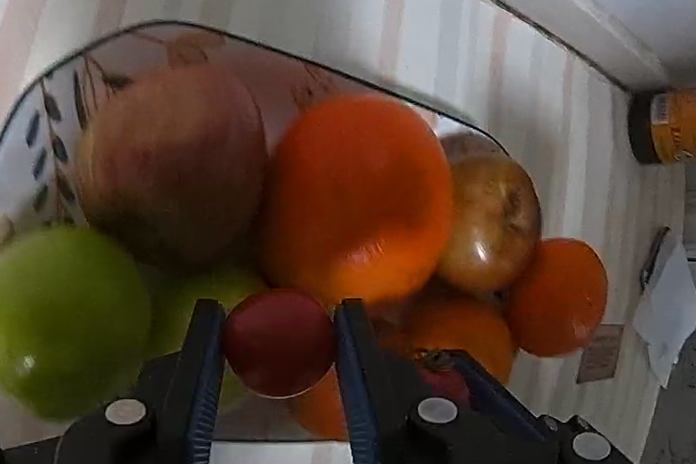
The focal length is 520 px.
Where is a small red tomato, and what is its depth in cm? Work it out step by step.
Pixel: (278, 341)
Opposite edges: (237, 374), (322, 308)
Span in the image = sqrt((322 - 237)^2 + (374 - 308)^2) = 108 px
True span ≈ 2.5 cm
Depth = focal length * true span / span in the image = 520 * 2.5 / 108 = 12.0 cm
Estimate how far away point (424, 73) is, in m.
0.27
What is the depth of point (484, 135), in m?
0.24
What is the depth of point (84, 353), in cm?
12.5
